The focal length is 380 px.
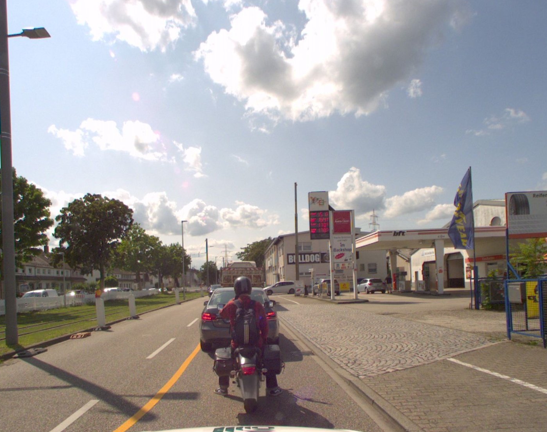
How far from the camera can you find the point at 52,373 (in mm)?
6332

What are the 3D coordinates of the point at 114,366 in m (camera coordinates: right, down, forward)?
(-3.13, 2.87, 6.78)

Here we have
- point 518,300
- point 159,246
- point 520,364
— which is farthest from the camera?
point 159,246

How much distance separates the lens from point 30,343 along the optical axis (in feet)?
31.0

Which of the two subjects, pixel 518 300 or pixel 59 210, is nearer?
pixel 518 300

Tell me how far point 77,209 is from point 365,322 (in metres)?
35.4

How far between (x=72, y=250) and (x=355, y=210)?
2992cm

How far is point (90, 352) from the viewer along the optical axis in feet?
28.2

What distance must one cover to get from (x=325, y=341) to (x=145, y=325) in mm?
7950

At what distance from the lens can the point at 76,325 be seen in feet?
48.1

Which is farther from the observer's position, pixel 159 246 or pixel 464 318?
pixel 159 246

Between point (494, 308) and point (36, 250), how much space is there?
28185mm

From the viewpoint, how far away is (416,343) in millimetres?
8303

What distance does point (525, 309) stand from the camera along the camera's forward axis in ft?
26.7

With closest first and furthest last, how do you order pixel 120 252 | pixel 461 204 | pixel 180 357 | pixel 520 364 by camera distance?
1. pixel 520 364
2. pixel 180 357
3. pixel 461 204
4. pixel 120 252

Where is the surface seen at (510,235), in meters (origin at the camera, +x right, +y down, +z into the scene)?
(5.11, 0.48, 8.85)

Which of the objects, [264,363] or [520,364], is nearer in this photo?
[264,363]

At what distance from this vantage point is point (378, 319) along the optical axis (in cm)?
1332

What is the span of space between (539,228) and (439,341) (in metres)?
3.21

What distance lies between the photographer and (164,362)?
6962 millimetres

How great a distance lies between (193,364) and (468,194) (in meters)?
14.8

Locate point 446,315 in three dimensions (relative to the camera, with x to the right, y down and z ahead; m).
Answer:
(6.26, 3.65, 14.11)

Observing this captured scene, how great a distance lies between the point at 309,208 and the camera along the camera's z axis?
26.3 metres
